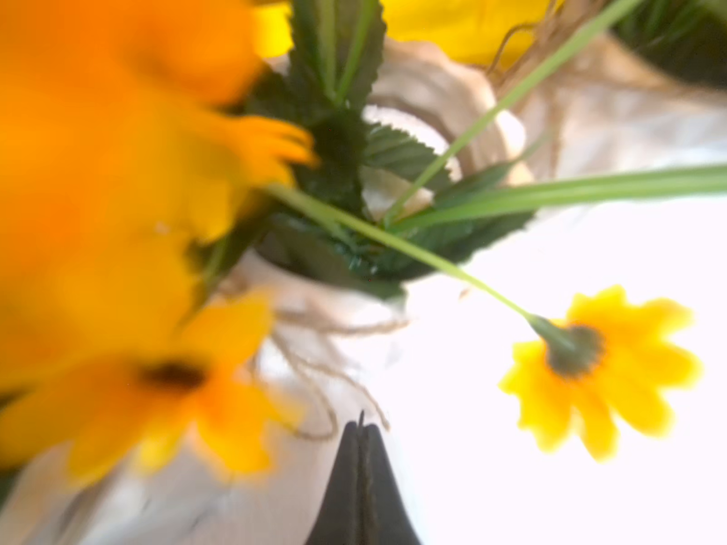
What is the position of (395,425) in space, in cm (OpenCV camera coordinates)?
(1.3, 5.7, 12.3)

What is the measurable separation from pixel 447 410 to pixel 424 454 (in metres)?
0.018

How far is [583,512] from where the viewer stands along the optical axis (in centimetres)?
11.4

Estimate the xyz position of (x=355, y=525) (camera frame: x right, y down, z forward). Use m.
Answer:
(-0.002, 0.047, 0.061)

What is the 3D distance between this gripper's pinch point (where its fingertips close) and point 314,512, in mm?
38

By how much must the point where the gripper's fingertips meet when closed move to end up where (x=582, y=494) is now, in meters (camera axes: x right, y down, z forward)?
(0.083, 0.028, 0.020)

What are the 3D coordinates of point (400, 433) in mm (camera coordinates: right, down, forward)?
(14, 60, 122)

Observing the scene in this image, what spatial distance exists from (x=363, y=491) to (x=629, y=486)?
0.113 meters

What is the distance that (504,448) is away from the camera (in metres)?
0.121

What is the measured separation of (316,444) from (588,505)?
102 millimetres

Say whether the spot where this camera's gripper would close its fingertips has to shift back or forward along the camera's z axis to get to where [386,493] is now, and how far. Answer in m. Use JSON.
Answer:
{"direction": "back", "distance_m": 0.029}

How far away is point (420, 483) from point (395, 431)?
19 millimetres

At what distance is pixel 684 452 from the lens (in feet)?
0.393

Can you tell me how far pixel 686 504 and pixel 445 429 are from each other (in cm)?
8.8

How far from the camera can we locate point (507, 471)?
0.387 ft

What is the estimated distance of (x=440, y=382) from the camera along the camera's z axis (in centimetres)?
12.8

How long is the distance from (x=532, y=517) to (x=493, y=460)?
20 millimetres

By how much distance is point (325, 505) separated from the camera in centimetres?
6.4

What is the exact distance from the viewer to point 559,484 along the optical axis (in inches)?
4.59

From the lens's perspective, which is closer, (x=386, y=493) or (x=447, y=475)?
(x=386, y=493)

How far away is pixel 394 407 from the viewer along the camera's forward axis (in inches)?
4.89

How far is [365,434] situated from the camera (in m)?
0.087

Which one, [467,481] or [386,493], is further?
[467,481]

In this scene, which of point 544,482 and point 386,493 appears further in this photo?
point 544,482
